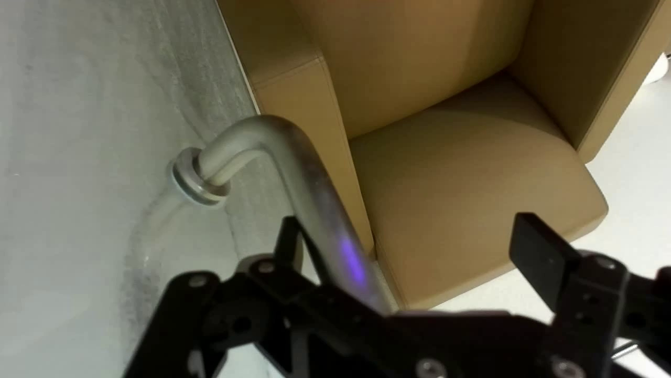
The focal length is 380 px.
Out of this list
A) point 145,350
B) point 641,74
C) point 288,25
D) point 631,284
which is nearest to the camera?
point 145,350

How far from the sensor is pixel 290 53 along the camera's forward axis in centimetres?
43.9

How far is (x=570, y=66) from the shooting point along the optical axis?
0.820m

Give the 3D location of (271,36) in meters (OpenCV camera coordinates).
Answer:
(-0.080, -0.182, 0.456)

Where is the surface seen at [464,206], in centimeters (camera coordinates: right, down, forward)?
(28.9, 3.8, 88.4)

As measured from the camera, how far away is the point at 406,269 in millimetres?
848

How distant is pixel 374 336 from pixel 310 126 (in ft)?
1.464

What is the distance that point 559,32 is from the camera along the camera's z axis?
80.6cm

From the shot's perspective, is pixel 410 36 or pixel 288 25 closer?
pixel 288 25

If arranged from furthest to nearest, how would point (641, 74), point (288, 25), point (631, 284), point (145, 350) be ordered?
point (641, 74) → point (288, 25) → point (631, 284) → point (145, 350)

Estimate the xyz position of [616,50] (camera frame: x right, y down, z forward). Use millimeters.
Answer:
(505, -254, 701)

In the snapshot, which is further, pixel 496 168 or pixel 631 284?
pixel 496 168

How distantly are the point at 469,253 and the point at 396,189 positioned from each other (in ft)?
0.712

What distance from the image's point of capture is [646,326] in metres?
0.114

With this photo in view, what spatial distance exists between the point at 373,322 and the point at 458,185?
86.5 cm

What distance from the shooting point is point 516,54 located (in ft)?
3.053

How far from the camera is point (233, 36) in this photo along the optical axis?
0.465 metres

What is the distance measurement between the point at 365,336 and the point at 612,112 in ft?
3.148

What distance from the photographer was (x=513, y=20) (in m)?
0.828

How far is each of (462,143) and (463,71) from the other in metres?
0.170

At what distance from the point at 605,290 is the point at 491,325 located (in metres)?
0.033

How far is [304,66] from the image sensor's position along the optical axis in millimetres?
443
